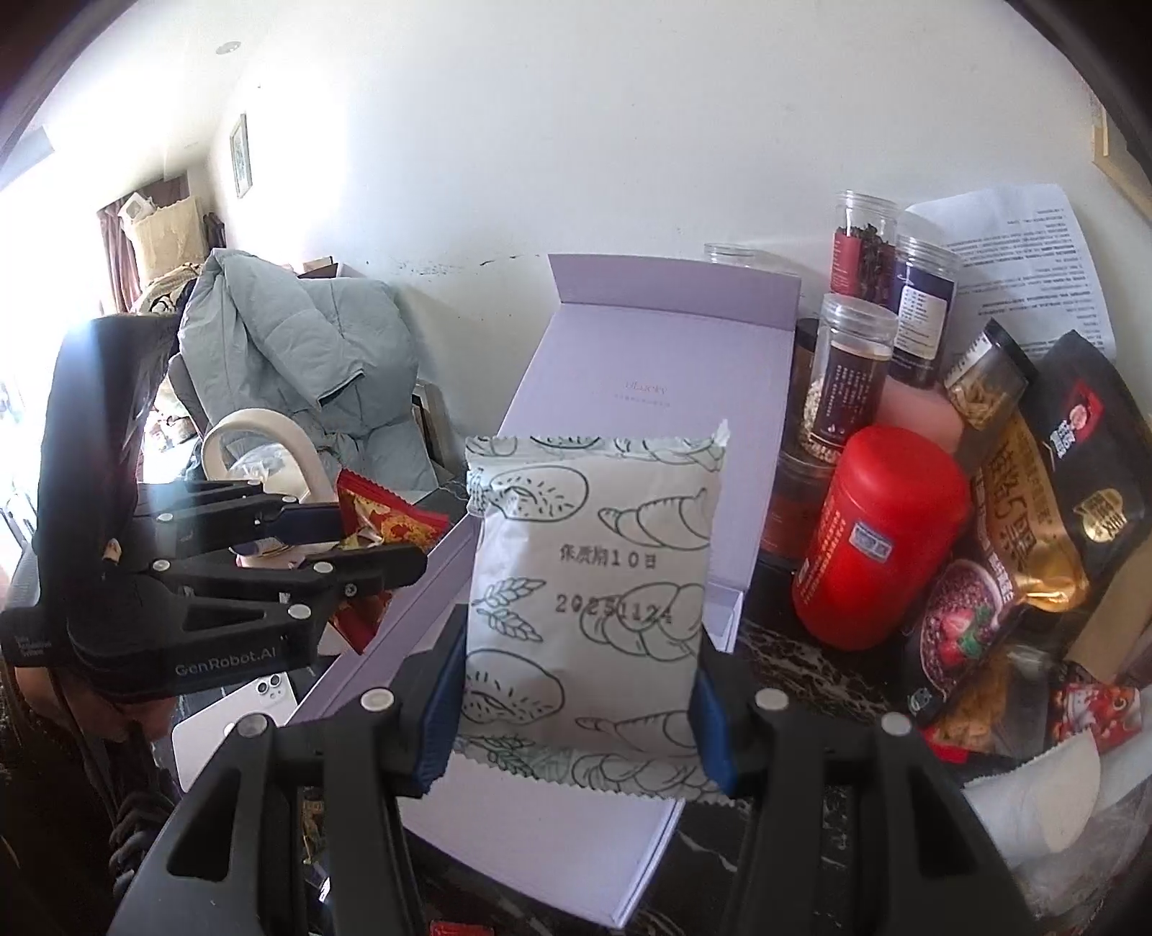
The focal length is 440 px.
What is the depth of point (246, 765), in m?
0.050
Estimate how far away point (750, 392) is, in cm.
31.9
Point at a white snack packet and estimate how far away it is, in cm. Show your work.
Position in the image: (590, 573)
Opposite edges: (469, 610), (702, 612)
Span in the image = sqrt((702 - 469)**2 + (612 - 610)**2) = 233 px
Physical span ~ 5.2 cm
Distance from the camera = focal length * physical span / span in the image = 440 * 5.2 / 233 = 9.8 cm
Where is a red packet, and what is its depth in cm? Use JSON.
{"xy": [374, 515], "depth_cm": 17.1}
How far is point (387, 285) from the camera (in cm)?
81.0
